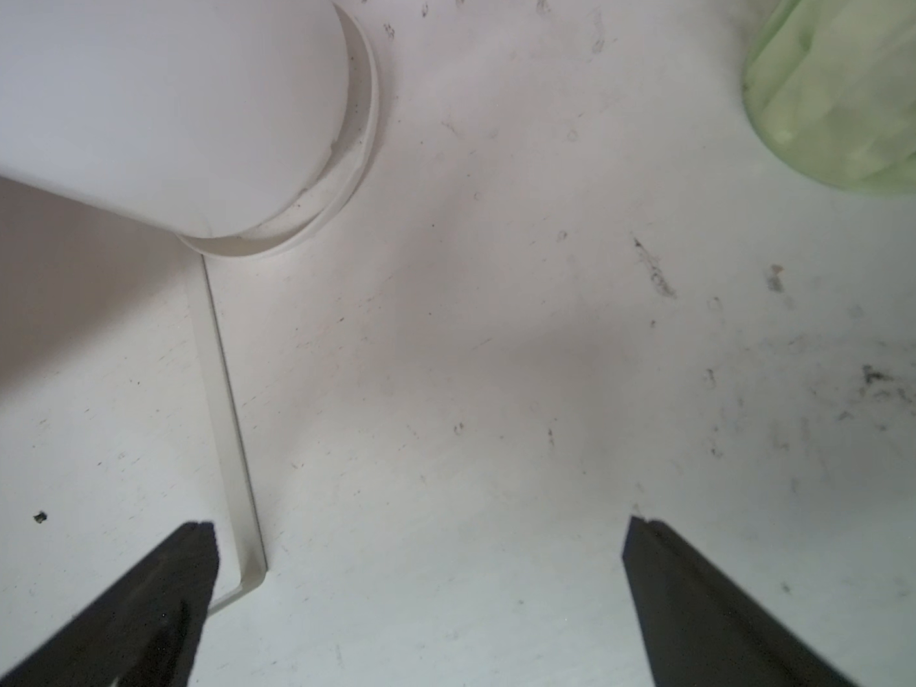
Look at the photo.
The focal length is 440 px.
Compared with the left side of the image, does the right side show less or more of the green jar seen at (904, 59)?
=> More.
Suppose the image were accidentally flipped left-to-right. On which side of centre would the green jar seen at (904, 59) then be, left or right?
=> Left.
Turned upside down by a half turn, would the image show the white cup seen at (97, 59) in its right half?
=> Yes.
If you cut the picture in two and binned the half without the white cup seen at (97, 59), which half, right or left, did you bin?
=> Right.
